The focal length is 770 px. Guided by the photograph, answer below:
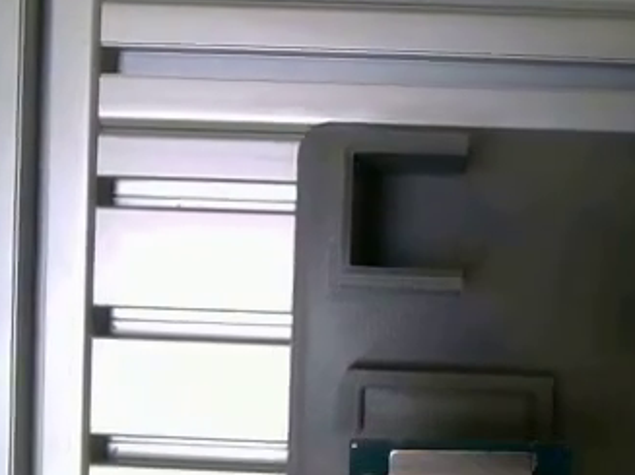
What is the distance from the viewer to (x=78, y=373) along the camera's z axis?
24.1 centimetres

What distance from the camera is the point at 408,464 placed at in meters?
0.15

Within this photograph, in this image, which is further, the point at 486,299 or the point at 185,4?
the point at 185,4

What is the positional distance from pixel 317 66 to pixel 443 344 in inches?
3.59

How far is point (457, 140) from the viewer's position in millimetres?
187

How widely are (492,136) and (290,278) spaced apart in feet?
0.24

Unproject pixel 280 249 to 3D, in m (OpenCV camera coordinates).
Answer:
(-0.011, 0.004, 0.235)

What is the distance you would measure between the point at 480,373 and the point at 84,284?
0.403ft

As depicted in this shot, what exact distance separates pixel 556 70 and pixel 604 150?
2.9 centimetres

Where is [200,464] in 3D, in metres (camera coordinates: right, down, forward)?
(-0.036, 0.070, 0.236)

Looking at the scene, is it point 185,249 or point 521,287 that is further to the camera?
point 185,249

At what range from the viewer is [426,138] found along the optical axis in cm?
18.8

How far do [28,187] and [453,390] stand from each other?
0.470 feet

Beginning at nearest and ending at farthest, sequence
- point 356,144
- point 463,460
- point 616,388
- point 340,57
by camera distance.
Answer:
point 463,460 → point 356,144 → point 616,388 → point 340,57

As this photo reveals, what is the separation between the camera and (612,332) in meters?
0.21

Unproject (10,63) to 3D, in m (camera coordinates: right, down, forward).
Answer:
(-0.092, -0.052, 0.246)

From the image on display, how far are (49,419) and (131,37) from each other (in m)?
0.12

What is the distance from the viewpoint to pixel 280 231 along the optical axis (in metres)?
0.23

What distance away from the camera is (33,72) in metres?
0.25

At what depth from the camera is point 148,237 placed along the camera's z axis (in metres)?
0.24

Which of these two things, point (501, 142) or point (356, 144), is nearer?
point (356, 144)

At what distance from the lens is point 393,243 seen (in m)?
0.22

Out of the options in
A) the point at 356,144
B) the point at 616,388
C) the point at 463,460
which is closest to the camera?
the point at 463,460
